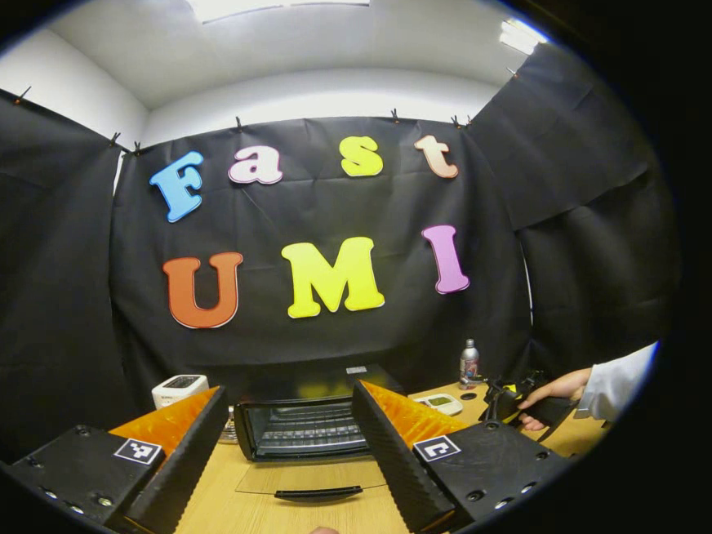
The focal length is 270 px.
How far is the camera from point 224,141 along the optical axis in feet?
3.03

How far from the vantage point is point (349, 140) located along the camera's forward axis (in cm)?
102.1

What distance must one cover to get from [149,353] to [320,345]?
64.1 cm

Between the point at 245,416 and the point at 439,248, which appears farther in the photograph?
the point at 439,248

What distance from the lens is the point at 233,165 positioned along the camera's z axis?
2.980 ft

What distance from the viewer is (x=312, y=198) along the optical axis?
946 millimetres

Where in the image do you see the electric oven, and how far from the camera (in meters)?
(302,426), 0.472 meters

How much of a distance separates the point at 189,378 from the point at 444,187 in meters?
1.20

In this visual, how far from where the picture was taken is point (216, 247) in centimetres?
82.6

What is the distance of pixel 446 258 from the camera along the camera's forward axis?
936 millimetres

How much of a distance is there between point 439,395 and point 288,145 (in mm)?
1165

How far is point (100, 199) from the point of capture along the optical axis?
59.9 centimetres

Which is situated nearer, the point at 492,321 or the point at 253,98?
the point at 492,321

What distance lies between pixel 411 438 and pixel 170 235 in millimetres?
1034

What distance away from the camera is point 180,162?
84.9cm

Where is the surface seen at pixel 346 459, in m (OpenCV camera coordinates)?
(0.014, 0.427, 0.387)

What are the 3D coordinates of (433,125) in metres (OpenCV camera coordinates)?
(0.440, -0.787, 1.092)

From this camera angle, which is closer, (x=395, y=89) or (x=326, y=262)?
(x=326, y=262)
